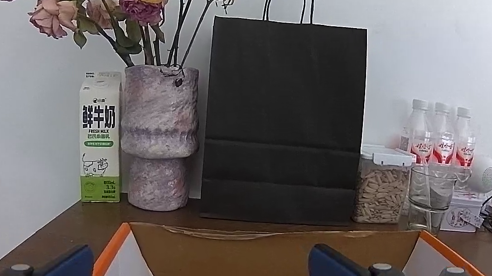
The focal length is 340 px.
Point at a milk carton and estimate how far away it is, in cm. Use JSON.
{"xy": [100, 141], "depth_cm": 57.5}
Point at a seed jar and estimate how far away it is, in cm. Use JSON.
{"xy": [381, 184], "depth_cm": 51.9}
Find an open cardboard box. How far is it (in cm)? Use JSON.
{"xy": [277, 245], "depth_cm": 33.0}
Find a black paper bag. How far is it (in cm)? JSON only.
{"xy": [284, 123], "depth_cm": 52.1}
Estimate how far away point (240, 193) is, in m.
0.54
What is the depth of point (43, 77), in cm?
66.5
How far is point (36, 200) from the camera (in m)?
0.72
